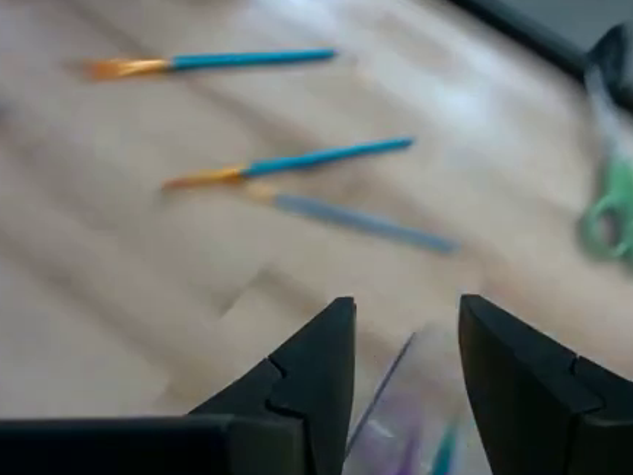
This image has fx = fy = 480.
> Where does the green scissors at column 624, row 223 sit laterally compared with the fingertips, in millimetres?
right: 192 mm
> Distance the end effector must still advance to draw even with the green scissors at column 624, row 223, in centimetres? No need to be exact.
27 cm
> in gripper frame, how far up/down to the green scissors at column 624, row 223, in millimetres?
down: 62 mm
